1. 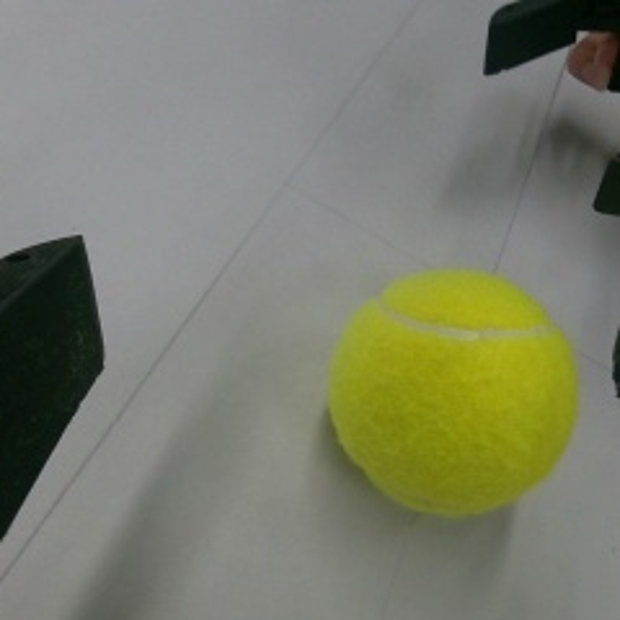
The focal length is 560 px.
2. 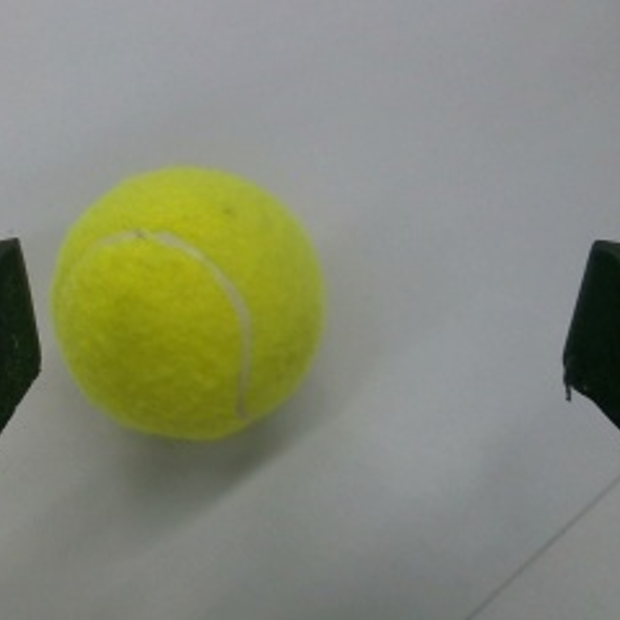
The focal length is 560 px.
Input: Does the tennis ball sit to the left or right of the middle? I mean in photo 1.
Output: Right
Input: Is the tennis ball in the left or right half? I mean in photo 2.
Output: Left
